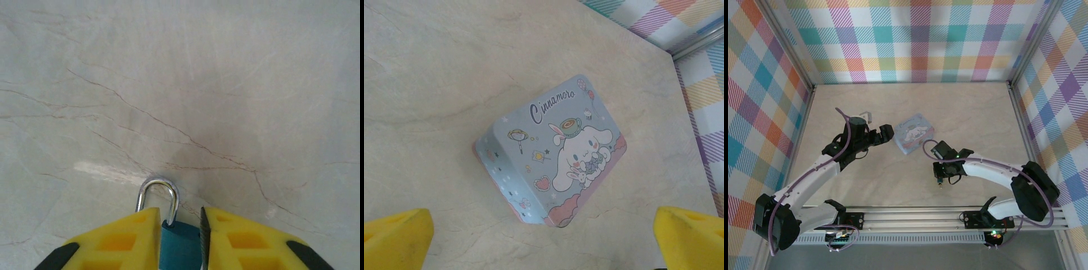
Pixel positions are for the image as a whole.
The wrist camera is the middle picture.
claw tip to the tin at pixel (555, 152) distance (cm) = 15.2
